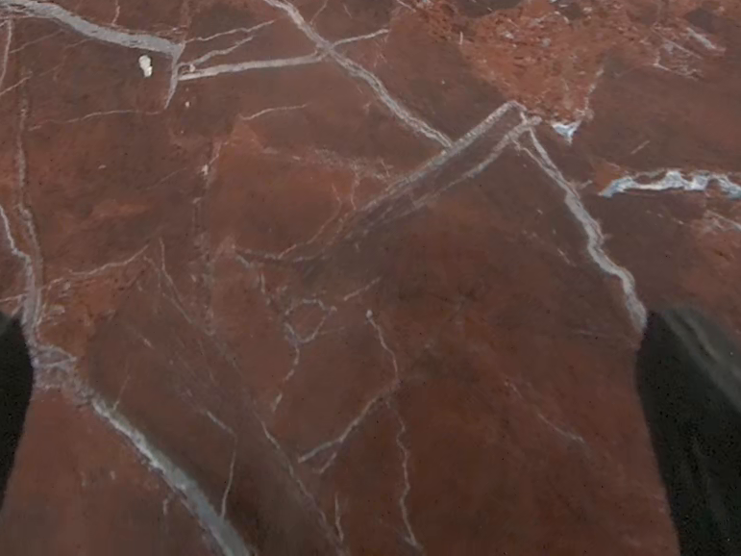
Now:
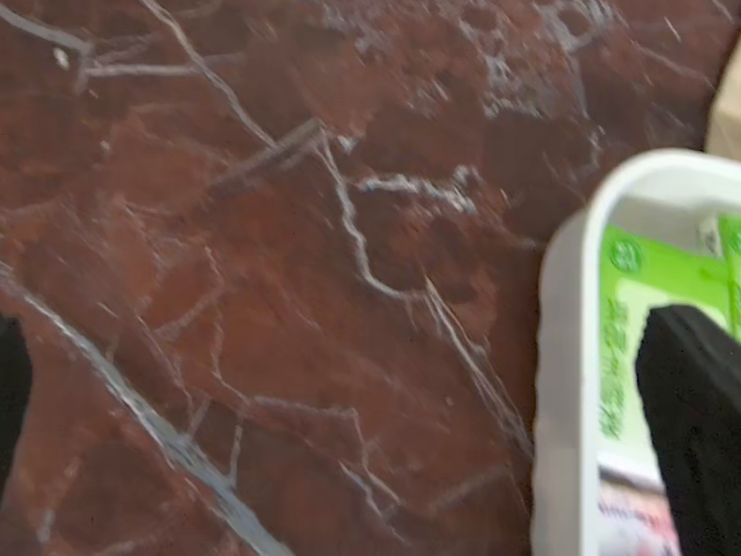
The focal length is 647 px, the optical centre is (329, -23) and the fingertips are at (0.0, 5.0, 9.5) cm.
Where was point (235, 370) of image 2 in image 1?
[443, 531]
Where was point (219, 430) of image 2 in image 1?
out of view
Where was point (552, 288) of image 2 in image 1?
out of view
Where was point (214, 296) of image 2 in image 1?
[388, 392]
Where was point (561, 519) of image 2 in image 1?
out of view
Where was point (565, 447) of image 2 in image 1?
out of view
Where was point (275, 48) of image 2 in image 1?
[431, 17]
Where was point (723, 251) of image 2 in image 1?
out of view
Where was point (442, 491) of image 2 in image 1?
out of view
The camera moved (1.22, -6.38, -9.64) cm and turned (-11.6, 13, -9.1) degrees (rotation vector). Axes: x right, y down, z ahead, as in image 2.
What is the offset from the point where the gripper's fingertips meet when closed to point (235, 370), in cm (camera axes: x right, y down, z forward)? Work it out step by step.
In image 1: (443, 531)
Lens distortion: small, but non-square pixels can throw off triangulation
Depth by eye ≈ 25.4 cm
Right of the camera ≈ -3.7 cm
Down from the camera ≈ 14.5 cm
Offset = (right, down, depth) - fingertips = (-3.7, 14.5, 25.4) - (0.0, 5.0, 9.5) = (-3.7, 9.5, 15.9) cm
Between the fingers? no
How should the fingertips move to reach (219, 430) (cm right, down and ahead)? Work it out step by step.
In image 1: out of view, so can't triangulate
Depth by eye ≈ 24.4 cm
Right of the camera ≈ -4.2 cm
Down from the camera ≈ 16.0 cm
Offset = (right, down, depth) - fingertips = (-4.2, 16.0, 24.4) - (0.0, 5.0, 9.5) = (-4.2, 11.0, 14.9) cm
Between the fingers? no
